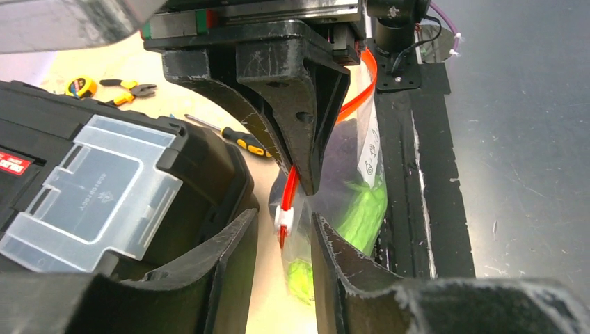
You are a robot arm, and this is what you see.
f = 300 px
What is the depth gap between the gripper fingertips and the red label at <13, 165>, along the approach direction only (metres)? 0.111 m
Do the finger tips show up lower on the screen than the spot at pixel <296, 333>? No
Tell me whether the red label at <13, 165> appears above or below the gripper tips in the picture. Above
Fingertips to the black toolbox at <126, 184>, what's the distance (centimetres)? 17.1 cm
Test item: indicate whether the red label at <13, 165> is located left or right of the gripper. Left
